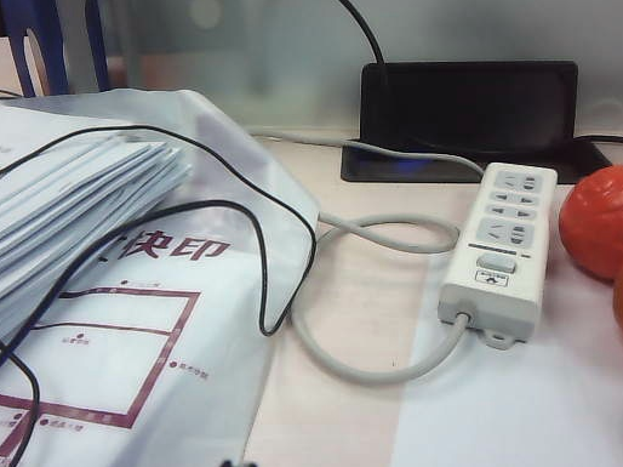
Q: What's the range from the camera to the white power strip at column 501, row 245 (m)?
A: 0.365m
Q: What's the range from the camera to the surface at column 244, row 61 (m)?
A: 0.638m
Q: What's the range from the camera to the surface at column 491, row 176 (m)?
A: 0.457m
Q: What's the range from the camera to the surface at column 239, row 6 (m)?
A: 0.608m
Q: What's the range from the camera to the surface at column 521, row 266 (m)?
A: 0.343m
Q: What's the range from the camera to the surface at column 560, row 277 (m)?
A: 0.392m
